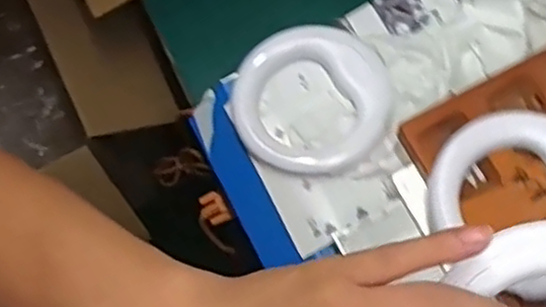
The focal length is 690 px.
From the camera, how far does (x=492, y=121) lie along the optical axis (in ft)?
1.615

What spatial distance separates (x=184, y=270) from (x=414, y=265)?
0.114m

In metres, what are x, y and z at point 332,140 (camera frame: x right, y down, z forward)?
(0.050, -0.011, 0.574)

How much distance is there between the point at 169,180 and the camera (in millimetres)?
1024

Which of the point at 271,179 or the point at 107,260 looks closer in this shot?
the point at 107,260

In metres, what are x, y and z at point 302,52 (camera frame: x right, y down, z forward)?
(0.026, -0.087, 0.594)

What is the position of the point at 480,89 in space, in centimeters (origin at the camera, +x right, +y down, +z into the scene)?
(15.8, -4.9, 51.7)

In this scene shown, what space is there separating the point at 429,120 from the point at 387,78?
3.29 inches

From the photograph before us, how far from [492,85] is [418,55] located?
0.283ft

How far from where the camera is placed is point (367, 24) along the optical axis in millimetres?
615

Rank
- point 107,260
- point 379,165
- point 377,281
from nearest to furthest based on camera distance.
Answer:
point 377,281 → point 107,260 → point 379,165

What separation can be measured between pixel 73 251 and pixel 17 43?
0.991 meters

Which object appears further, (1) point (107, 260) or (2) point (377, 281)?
(1) point (107, 260)

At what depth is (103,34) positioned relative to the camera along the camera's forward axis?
3.198 ft

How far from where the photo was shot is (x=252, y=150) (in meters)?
0.574

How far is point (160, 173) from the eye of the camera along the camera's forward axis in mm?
1012

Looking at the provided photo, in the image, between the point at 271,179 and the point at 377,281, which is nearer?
the point at 377,281

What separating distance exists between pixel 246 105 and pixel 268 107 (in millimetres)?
19

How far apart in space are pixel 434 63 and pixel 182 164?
509 millimetres

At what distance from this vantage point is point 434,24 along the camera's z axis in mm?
610

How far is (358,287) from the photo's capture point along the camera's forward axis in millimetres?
297

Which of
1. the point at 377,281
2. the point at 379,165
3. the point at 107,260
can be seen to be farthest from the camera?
the point at 379,165

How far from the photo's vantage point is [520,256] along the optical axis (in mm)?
308
